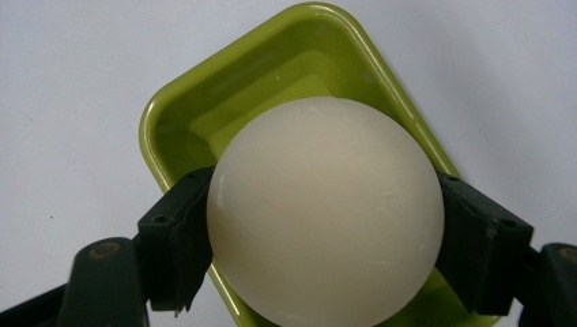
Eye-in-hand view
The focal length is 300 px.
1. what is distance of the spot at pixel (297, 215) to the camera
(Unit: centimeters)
~7.1 cm
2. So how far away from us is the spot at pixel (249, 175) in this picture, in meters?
~0.073 m
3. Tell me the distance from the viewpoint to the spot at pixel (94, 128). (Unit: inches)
~5.9 in
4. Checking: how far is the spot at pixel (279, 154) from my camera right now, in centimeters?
~7.2 cm
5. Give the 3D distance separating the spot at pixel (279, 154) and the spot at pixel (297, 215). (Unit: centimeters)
~1.5 cm
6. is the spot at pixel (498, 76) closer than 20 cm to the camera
yes
